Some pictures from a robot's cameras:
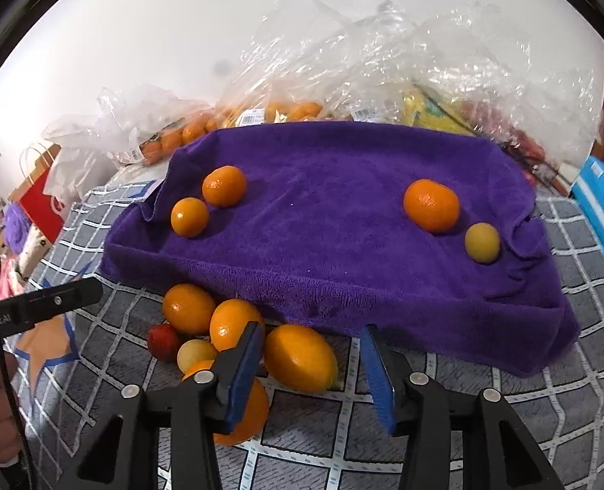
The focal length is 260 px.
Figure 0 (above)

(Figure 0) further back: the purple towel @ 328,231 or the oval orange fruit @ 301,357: the purple towel
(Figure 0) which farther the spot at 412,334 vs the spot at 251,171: the spot at 251,171
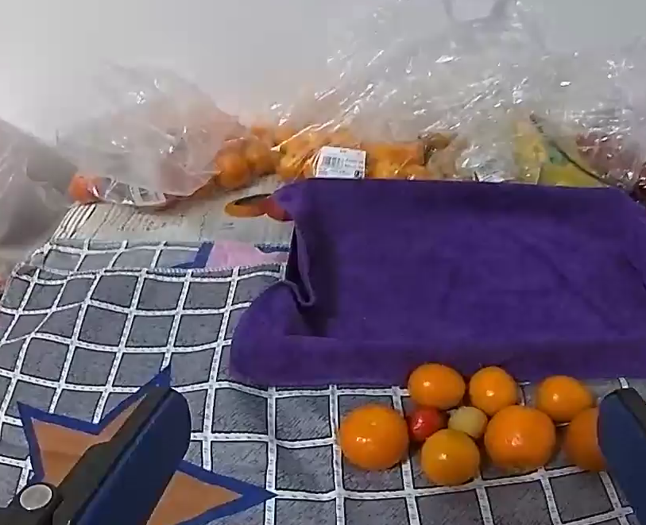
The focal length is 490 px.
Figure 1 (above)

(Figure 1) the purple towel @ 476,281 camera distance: 39.8 cm
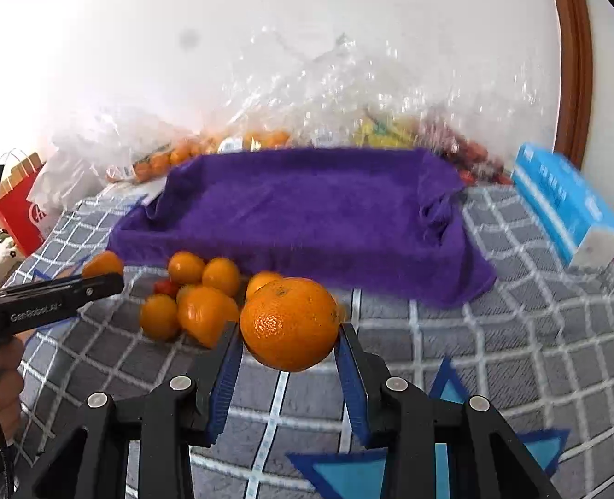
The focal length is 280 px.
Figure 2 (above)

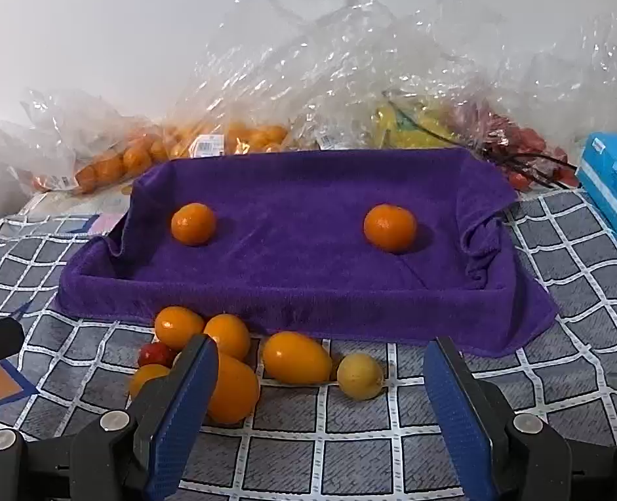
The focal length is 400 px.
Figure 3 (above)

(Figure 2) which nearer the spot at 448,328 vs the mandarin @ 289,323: the mandarin @ 289,323
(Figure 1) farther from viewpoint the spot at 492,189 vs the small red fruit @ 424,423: the spot at 492,189
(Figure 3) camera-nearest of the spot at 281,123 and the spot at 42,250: the spot at 42,250
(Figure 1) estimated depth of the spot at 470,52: 48.4 cm
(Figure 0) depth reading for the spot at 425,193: 15.8 cm
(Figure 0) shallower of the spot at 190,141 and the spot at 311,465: the spot at 311,465
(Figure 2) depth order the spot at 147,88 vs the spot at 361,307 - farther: the spot at 147,88
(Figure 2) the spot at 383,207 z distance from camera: 29.4 cm
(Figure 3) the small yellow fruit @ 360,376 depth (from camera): 21.9 cm
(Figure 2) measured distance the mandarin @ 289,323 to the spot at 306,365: 1.9 cm
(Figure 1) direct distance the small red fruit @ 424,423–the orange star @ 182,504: 15.7 cm
